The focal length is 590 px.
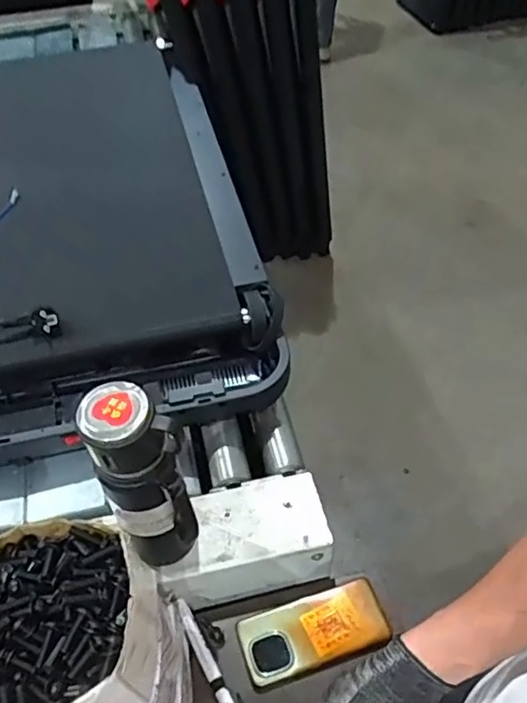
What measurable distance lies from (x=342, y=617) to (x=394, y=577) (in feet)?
2.686

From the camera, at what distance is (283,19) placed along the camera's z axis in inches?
59.59

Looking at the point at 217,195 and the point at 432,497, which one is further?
the point at 432,497

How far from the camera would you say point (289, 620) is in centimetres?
64.0

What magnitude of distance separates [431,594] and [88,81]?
136.0 cm

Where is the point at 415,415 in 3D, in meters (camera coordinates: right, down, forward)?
(0.429, 0.187, 1.658)

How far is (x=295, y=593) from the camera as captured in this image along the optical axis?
0.672 m

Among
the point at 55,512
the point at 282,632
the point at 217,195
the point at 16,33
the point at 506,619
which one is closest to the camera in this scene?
the point at 506,619

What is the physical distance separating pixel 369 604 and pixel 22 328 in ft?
1.811

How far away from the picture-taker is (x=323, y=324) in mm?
2122

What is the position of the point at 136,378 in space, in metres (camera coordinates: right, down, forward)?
(-0.173, 0.042, 0.813)

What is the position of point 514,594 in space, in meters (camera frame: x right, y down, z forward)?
(0.191, 0.186, 0.428)

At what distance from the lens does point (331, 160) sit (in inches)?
93.27

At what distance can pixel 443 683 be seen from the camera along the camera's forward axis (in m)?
0.447

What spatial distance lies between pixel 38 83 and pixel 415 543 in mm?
1322

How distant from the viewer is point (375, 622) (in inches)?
25.00

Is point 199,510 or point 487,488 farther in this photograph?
point 487,488

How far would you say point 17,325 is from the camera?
0.780 meters

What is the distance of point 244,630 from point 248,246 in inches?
21.10

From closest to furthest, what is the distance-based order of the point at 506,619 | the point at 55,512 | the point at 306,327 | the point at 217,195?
the point at 506,619 → the point at 55,512 → the point at 217,195 → the point at 306,327

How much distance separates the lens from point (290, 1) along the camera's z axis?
1.476m

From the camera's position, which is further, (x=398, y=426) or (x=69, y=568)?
(x=398, y=426)

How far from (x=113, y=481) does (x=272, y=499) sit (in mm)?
238
